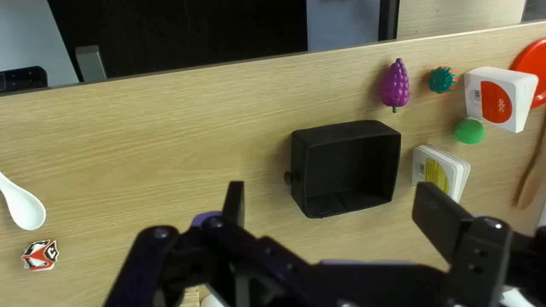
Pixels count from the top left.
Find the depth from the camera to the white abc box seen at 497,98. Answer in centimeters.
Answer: 52.7 cm.
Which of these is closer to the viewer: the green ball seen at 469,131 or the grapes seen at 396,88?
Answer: The grapes.
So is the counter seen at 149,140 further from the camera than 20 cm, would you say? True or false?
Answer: True.
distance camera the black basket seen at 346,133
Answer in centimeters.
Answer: 50.4 cm.
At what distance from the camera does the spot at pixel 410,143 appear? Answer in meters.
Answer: 0.607 m.
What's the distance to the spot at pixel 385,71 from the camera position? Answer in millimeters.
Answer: 528 mm.
